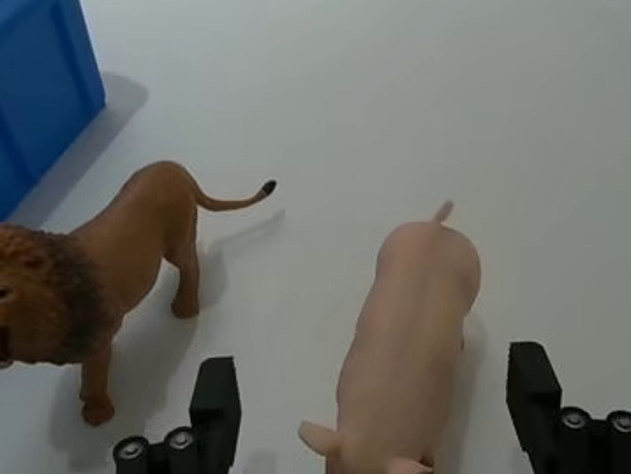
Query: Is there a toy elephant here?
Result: No, there isn't.
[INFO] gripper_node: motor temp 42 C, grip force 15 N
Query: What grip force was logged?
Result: 15 N
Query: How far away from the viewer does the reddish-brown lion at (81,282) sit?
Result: 174 mm.
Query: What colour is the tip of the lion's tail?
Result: The tip of the lion's tail is black.
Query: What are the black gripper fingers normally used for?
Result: Grasping and holding objects.
